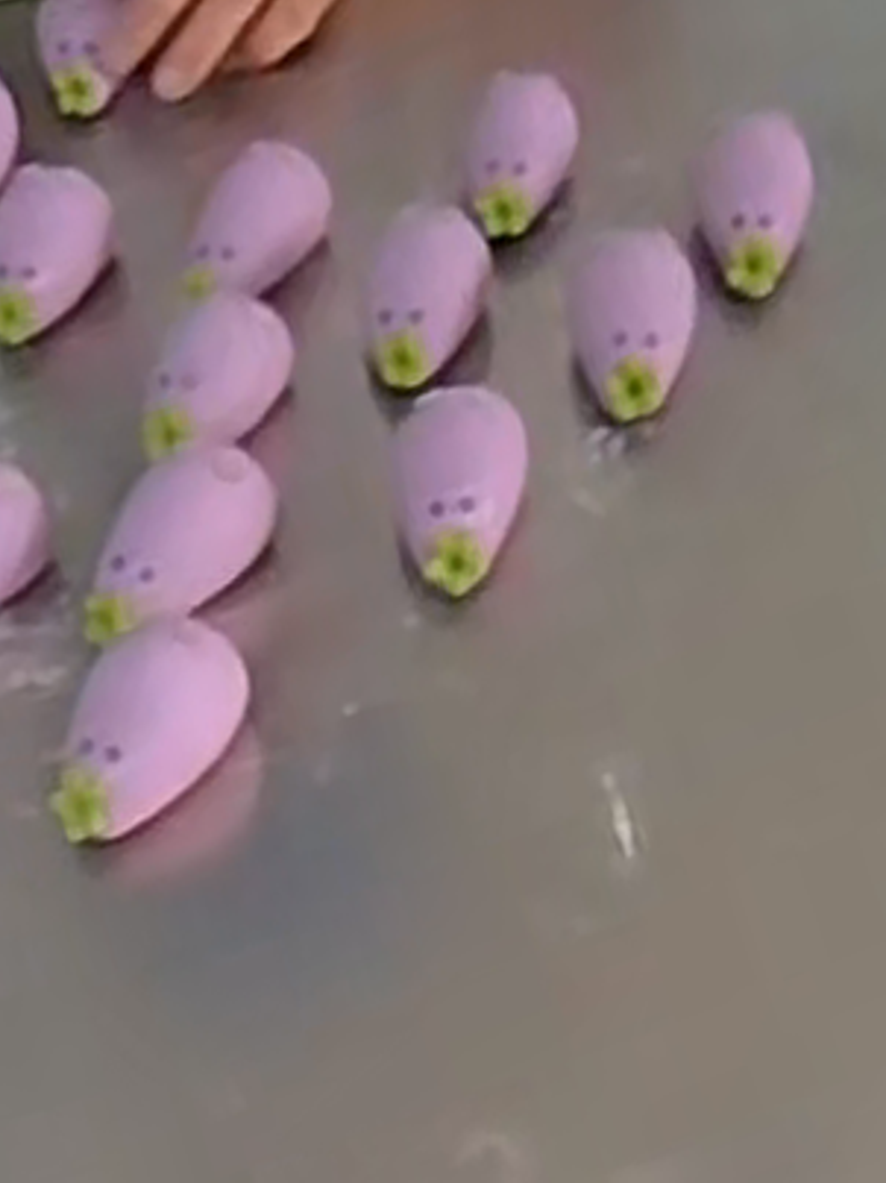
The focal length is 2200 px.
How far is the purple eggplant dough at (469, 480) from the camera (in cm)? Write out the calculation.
Endpoints: (460, 385), (460, 600)
Real span: about 6.3 cm
Span in pixels = 600 - 385 = 215 px
Distance from the camera = focal length * real span / span in pixels = 2200 * 6.3 / 215 = 64.5 cm
